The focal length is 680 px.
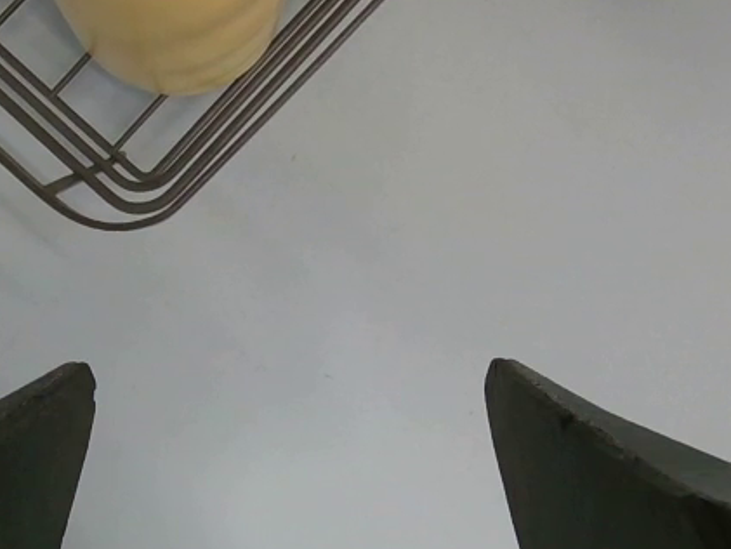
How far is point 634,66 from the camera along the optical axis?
1.048 ft

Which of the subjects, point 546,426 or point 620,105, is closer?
point 546,426

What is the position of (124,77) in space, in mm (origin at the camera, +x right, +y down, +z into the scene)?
(-88, -72, 241)

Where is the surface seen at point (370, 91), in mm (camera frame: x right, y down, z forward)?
(1, -78, 295)

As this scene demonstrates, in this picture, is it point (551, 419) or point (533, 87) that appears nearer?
point (551, 419)

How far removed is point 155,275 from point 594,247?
19.5 cm

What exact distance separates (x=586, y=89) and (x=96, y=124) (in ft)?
0.694

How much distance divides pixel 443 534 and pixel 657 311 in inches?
5.56

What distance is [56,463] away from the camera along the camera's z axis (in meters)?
0.121

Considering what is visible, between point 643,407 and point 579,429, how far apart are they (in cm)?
24.5

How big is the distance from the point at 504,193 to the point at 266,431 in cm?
14.7

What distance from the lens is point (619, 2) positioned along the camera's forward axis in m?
0.316

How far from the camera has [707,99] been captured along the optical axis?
328mm

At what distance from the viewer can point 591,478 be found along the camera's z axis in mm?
103

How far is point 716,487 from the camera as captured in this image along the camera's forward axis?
0.084 m

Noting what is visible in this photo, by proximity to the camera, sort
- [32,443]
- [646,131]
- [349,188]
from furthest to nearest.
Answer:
[646,131] > [349,188] > [32,443]

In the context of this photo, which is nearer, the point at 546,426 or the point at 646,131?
the point at 546,426

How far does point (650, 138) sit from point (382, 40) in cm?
12.9

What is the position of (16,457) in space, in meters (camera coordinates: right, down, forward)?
(-0.056, 0.030, 0.104)

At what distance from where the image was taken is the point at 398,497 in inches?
11.99

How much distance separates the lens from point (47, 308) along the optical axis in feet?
0.882

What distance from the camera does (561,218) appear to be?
1.037 feet

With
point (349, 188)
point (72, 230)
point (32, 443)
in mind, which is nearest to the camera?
point (32, 443)
